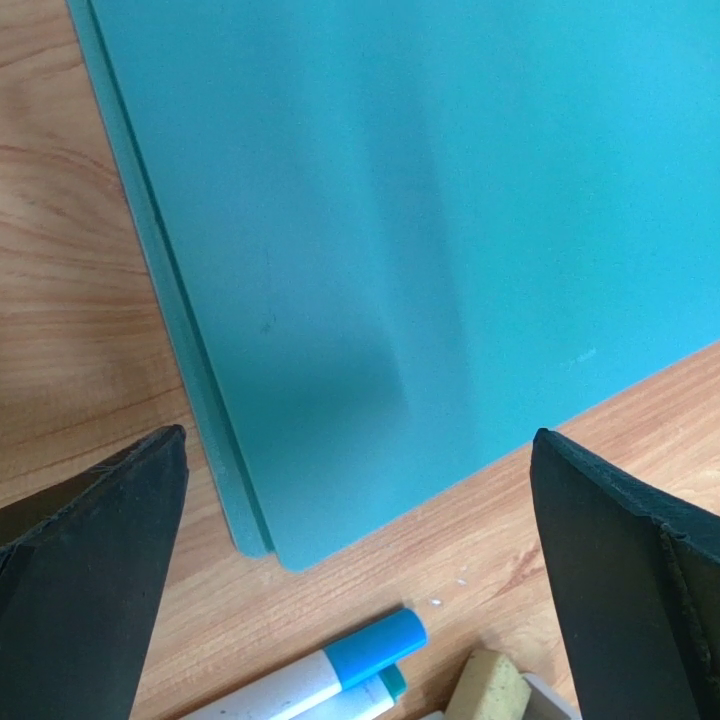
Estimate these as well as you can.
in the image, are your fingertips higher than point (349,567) Yes.
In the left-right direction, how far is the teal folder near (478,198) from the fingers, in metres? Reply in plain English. Laterally, the teal folder near (478,198) lies away from the gripper tips by 0.033 m to the right.
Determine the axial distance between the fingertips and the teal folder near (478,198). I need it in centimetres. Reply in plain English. The along-axis distance from the fingertips to the teal folder near (478,198) works out to 7.3 cm.
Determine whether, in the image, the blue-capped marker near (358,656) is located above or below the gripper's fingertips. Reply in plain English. The blue-capped marker near (358,656) appears below the gripper's fingertips in the image.
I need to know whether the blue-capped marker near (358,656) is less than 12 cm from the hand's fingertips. Yes
